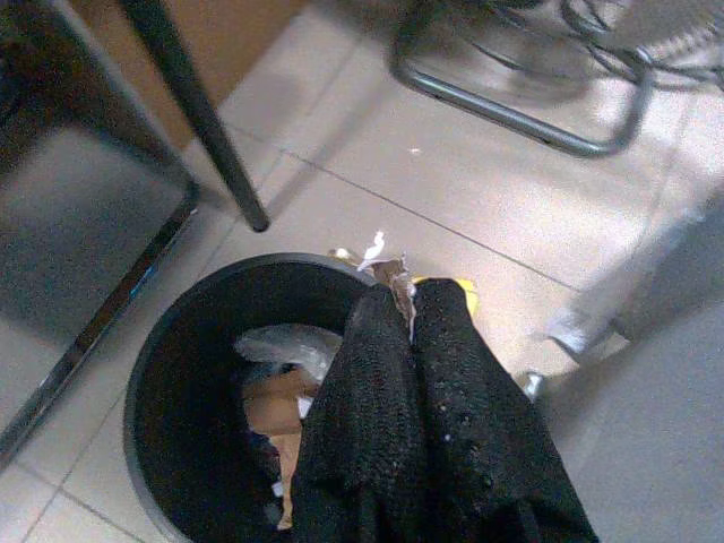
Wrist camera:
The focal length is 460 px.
**Question:** From this vantage point, how far off is the spot at 368,102?
**Answer:** 77.8 cm

**Question:** For the log: distance between the spot at 231,98 and the spot at 519,294?
**Answer:** 56.6 cm

**Question:** Tell me: the spot at 444,397 or the spot at 519,294, which is nearer the camera?
**Answer:** the spot at 444,397

